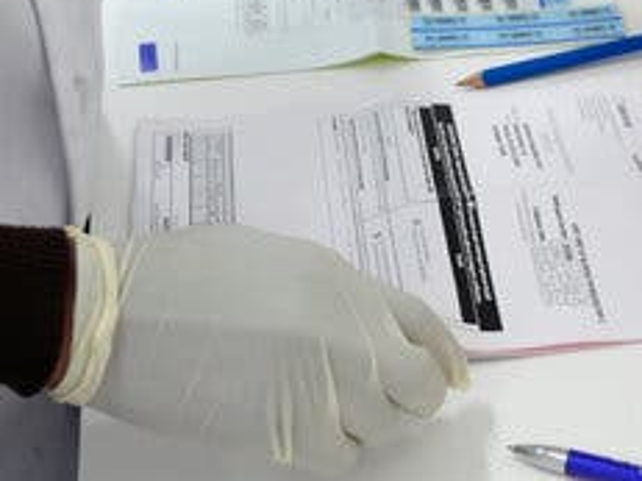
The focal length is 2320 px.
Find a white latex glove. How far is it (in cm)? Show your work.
Location: (251, 343)
Edge pixels: (73, 315), (462, 382)
Size in pixels = √((462 − 73)² + (382 − 315)²) = 395 px
True size ≈ 16.9 cm
Depth = focal length × true size ÷ size in pixels = 2320 × 16.9 ÷ 395 = 99.3 cm
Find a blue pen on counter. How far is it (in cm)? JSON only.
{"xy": [557, 62], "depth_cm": 123.7}
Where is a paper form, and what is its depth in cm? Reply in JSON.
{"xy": [468, 209], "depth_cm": 112.7}
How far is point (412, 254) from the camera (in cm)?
110.1
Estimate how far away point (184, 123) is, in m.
1.190
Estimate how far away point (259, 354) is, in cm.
99.4
